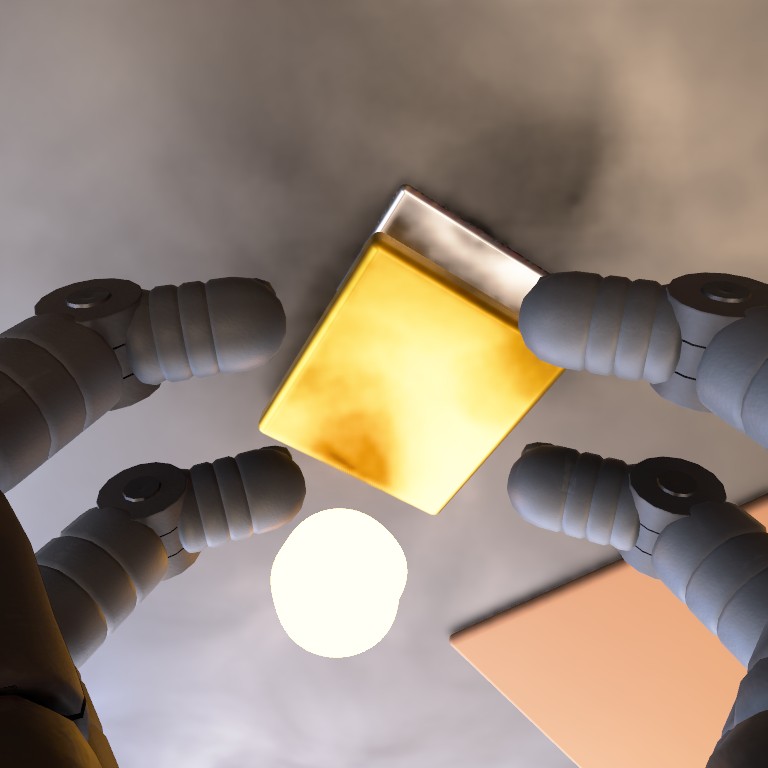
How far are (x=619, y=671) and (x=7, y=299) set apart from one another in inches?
7.75

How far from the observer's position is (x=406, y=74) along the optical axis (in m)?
0.12

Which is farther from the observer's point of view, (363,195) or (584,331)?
(363,195)

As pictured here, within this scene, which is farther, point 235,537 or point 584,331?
point 235,537

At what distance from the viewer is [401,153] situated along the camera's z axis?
12.7 centimetres

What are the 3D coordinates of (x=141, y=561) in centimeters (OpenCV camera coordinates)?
(-4.1, 3.0, 11.2)

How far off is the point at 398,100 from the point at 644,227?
0.06 m

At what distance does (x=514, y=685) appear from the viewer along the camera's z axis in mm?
207

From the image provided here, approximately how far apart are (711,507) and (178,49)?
123 millimetres

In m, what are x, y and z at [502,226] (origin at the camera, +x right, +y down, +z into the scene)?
(0.024, -0.032, 0.134)

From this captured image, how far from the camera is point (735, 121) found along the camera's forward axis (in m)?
0.12

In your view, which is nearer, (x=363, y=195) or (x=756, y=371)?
(x=756, y=371)

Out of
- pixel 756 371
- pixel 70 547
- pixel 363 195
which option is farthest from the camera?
pixel 363 195

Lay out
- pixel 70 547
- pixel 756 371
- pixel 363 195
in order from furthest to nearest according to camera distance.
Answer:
pixel 363 195 → pixel 70 547 → pixel 756 371

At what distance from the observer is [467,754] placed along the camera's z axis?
0.23m

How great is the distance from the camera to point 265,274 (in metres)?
0.14

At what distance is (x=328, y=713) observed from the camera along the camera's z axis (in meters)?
0.22

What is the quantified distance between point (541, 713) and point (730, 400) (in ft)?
0.54

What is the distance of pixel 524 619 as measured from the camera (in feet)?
0.62

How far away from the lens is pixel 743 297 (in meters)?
0.09

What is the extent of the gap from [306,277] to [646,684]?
6.50 inches

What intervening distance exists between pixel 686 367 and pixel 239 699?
189mm

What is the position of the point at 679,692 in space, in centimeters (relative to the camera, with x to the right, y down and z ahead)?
(9.3, 9.7, 20.6)
